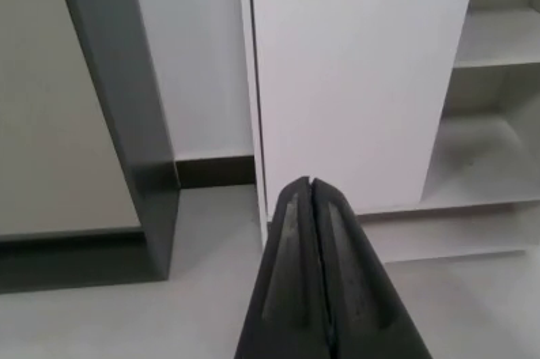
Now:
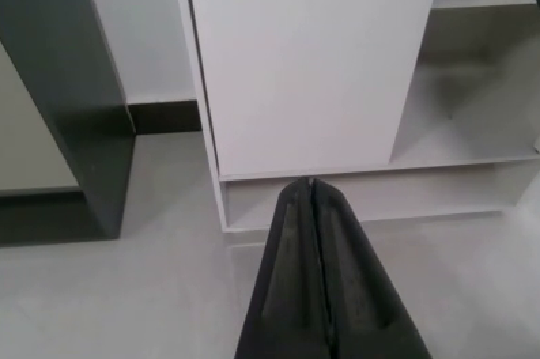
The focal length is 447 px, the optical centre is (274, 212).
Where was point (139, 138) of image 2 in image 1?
[183, 191]
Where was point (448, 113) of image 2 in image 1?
[468, 161]
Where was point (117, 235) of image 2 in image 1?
[166, 278]
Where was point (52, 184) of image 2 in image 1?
[115, 224]
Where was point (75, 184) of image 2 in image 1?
[137, 224]
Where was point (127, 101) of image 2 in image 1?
[175, 158]
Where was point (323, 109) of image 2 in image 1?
[360, 153]
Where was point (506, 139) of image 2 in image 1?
[526, 181]
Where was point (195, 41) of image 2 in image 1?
[254, 95]
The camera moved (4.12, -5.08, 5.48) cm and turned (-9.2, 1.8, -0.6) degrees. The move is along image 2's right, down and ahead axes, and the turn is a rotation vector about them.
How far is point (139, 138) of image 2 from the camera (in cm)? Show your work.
Match in image 1: (183, 191)
Lens distortion: small
Corrected for the turn = (183, 191) rotated by (9.2, -1.8, 0.6) degrees = (167, 116)
Shift in x = 167 - 139 = 28 px
Pixels from centre = 167 - 274 = -107 px
Depth = (focal length * move right - pixels from centre * move ahead) / shift = (447 * 4.12 - (-107) * 5.48) / 28 = (1841.64 - (-586.36)) / 28 = 2428 / 28 = 86.7 cm
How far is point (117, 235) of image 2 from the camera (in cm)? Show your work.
Match in image 1: (166, 278)
Lens distortion: small
Corrected for the turn = (166, 278) rotated by (9.2, -1.8, 0.6) degrees = (152, 205)
Shift in x = 152 - 117 = 35 px
Pixels from centre = 152 - 274 = -122 px
Depth = (focal length * move right - pixels from centre * move ahead) / shift = (447 * 4.12 - (-122) * 5.48) / 35 = (1841.64 - (-668.56)) / 35 = 2510.2 / 35 = 71.7 cm
